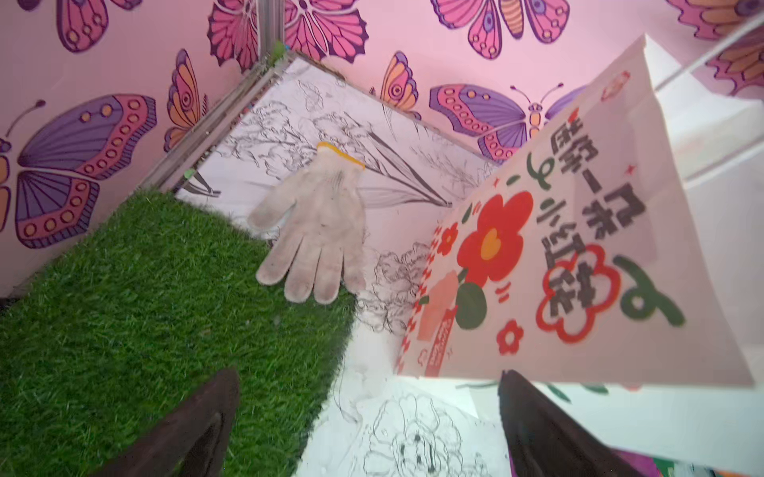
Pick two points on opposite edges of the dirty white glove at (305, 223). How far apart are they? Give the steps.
True size ≈ 14.3 cm
Edge pixels: (249, 223), (364, 223)
Apparent size = 364 - 249 = 115 px
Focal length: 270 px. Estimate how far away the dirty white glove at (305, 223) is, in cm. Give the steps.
Depth = focal length · true size / apparent size = 270 · 14.3 / 115 = 33.6 cm
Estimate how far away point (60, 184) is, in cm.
26.0
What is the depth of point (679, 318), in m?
0.10
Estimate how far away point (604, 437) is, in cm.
18.6
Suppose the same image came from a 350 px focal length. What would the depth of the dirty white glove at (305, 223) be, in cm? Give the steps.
Depth = focal length · true size / apparent size = 350 · 14.3 / 115 = 43.5 cm
